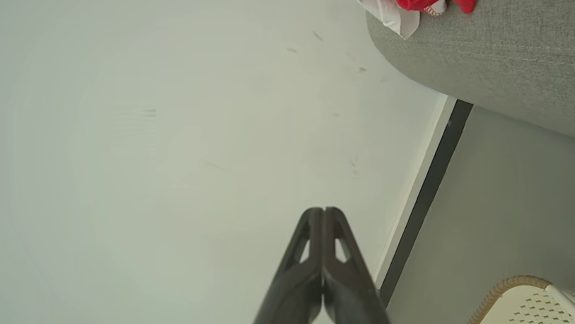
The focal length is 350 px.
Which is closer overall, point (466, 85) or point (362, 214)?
point (466, 85)

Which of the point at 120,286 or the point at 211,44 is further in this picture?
the point at 120,286

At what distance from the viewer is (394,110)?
2.130 feet

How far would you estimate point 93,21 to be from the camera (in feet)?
1.885

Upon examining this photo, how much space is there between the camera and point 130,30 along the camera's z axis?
58.2 cm

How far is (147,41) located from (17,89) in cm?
21.6

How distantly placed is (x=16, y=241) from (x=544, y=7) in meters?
0.858

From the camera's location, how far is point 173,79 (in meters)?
0.612

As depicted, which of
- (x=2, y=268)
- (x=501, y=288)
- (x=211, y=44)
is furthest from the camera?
(x=2, y=268)

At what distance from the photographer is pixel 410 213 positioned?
73.1 cm

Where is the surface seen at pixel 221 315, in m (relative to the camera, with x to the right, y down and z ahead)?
(-0.157, 0.362, 0.802)

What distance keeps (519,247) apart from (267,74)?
0.513 metres

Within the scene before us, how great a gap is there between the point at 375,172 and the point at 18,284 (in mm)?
752

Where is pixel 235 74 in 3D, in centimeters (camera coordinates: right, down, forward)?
(-8.4, -14.3, 61.4)

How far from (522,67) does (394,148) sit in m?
0.456

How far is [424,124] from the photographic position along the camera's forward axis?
66.4cm

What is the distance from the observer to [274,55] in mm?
606

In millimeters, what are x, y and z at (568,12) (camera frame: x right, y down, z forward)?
(150, -82, 174)

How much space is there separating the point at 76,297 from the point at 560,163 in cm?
94.5

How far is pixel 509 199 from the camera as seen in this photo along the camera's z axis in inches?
21.81

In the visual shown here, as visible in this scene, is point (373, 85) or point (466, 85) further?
point (373, 85)

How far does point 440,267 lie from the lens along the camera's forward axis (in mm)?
692

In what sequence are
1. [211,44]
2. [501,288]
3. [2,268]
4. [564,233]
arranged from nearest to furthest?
[501,288] < [564,233] < [211,44] < [2,268]
